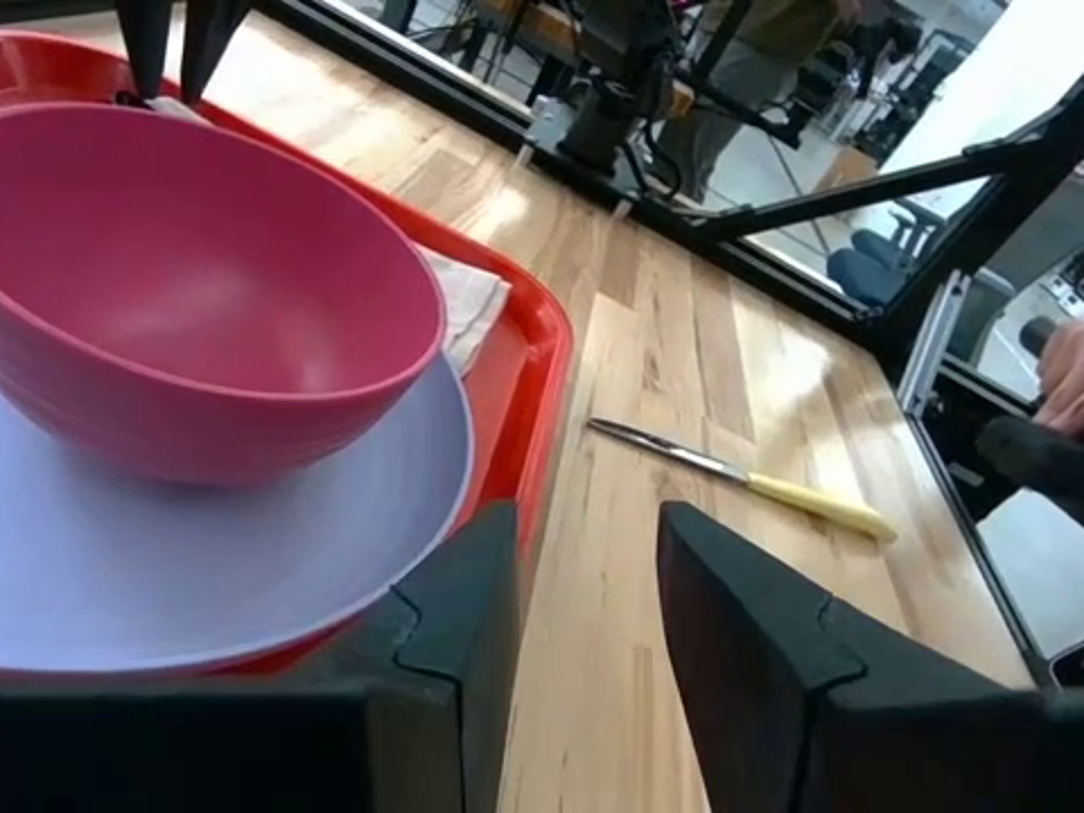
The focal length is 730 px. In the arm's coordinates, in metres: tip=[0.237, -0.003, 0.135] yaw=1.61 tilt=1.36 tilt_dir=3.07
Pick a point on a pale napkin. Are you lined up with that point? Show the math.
Pale napkin: at (473, 290)
Spot straight below the gripper: below the image
Gap right in the image ≈ 0.006 m
Gap up in the image ≈ 0.336 m
Image right, in the arm's axes = (cos(yaw), sin(yaw)) = (cos(1.61), sin(1.61)) = (-0.039, 0.999)
Image up, in the arm's axes = (-sin(yaw), cos(yaw)) = (-0.999, -0.039)
Move = gap right * image right + gap up * image up = 0.006 * (-0.039, 0.999) + 0.336 * (-0.999, -0.039) = (-0.336, -0.007) m
Target = tip + move = (0.237, -0.003) + (-0.336, -0.007) = (-0.099, -0.010) m
Length of the move = sqrt((-0.336)^2 + (-0.007)^2) = 0.336 m
Lined up (within 0.02 m)? 0.336 >= 0.02, so no
